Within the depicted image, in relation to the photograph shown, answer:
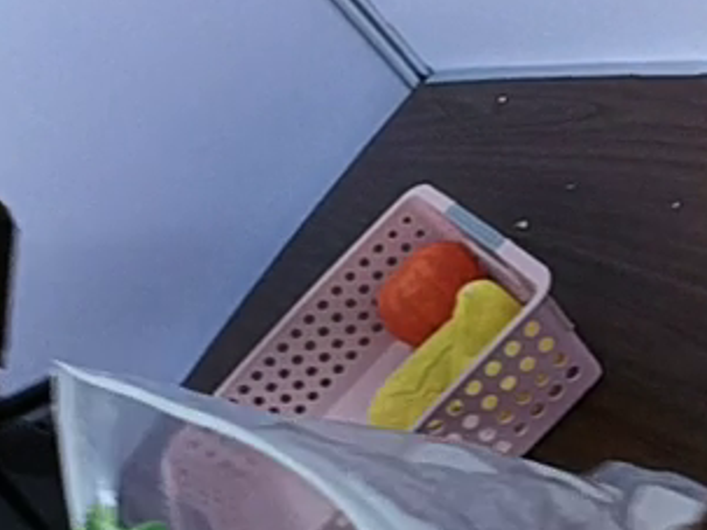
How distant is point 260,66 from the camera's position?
927 millimetres

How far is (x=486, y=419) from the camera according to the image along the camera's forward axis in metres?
0.43

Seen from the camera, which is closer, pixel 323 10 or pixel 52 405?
pixel 52 405

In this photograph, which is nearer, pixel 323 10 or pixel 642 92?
pixel 642 92

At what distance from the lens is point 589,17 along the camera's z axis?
2.186 ft

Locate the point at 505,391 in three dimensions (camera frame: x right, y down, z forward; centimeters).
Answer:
(8.3, 6.9, 42.7)

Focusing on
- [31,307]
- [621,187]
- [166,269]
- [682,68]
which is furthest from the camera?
[166,269]

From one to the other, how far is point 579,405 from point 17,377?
64.8 cm

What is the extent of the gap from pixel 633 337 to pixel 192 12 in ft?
2.13

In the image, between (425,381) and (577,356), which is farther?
(425,381)

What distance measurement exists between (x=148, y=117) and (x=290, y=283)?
25.4 cm

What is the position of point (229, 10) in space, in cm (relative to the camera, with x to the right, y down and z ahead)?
(-15.2, -29.8, 90.2)

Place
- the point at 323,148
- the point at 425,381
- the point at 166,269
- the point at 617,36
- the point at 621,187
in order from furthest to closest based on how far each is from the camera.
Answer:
the point at 323,148 → the point at 166,269 → the point at 617,36 → the point at 621,187 → the point at 425,381

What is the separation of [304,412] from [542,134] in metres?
0.32

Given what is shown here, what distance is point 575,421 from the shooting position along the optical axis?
44.6 centimetres

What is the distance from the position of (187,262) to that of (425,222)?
409mm

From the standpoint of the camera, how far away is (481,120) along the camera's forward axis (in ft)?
2.54

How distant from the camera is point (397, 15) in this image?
0.92 m

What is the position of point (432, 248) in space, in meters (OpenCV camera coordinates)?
(0.055, -0.011, 0.549)

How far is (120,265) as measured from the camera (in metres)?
0.88

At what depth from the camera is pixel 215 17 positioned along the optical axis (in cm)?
89.5

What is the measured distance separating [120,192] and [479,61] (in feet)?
1.41

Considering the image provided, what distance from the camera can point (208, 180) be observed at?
91.9cm
